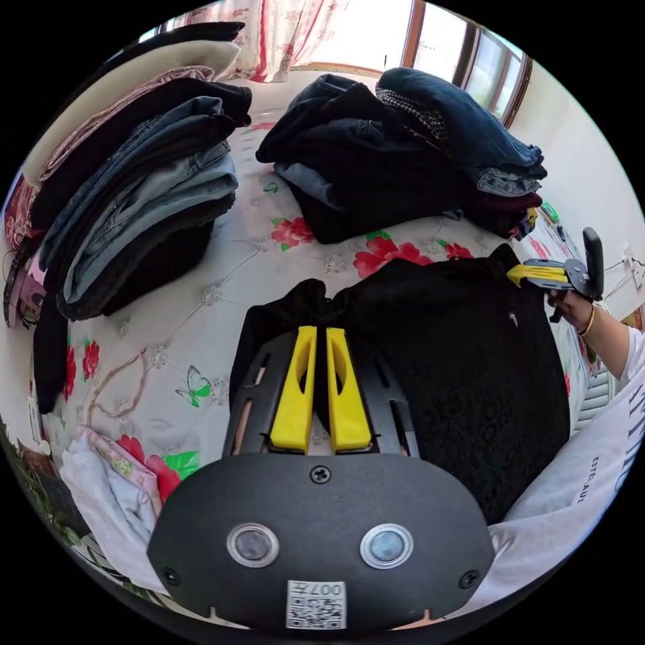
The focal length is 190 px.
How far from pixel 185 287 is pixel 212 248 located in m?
0.086

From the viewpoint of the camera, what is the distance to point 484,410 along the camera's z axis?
0.200 m

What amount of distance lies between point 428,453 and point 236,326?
298mm

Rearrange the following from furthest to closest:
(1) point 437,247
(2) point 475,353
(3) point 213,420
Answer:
(1) point 437,247
(2) point 475,353
(3) point 213,420

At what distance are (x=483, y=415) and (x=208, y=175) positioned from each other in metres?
0.492

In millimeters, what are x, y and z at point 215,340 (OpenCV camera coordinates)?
(-147, 18, 227)

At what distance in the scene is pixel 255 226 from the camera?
1.010ft

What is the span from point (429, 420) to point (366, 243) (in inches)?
11.26

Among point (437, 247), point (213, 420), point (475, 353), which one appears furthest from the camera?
point (437, 247)

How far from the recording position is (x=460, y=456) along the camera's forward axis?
182 millimetres

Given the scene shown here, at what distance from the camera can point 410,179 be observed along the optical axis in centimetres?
23.3

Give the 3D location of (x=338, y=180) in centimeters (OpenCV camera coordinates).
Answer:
(1.9, -21.9, 23.3)

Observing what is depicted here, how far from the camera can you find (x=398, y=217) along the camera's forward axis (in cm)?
28.8

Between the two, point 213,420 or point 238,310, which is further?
point 238,310

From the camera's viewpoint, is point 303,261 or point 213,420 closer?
point 213,420

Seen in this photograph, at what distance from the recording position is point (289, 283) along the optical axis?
0.265 meters

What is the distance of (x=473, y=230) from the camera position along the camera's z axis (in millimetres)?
361

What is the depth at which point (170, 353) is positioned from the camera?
0.214 m

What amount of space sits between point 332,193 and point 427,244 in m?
0.207

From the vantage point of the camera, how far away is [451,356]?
22.9 centimetres

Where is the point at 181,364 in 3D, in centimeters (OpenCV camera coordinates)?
(-19.7, 5.1, 21.0)

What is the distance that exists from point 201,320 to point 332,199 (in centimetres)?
26.4
